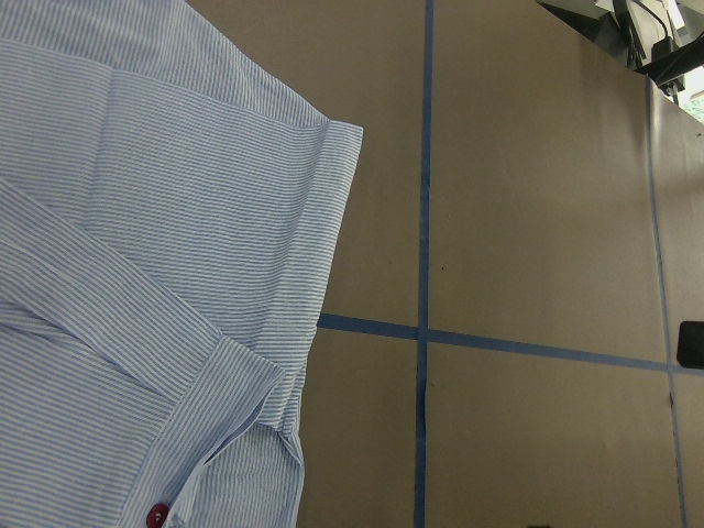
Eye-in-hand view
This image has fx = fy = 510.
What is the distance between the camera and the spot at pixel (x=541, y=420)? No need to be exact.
The estimated depth of the spot at pixel (x=541, y=420) from the camera is 466 millimetres.
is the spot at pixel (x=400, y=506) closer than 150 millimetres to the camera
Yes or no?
no
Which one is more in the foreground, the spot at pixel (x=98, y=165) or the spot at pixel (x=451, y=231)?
Out of the spot at pixel (x=98, y=165) and the spot at pixel (x=451, y=231), closest to the camera is the spot at pixel (x=98, y=165).
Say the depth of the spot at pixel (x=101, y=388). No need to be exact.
Relative to the camera, the spot at pixel (x=101, y=388) sits at a depth of 260 millimetres.
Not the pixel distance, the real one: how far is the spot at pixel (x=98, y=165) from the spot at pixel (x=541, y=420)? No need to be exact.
From the spot at pixel (x=98, y=165) to the spot at pixel (x=541, y=420) it is 412 millimetres.
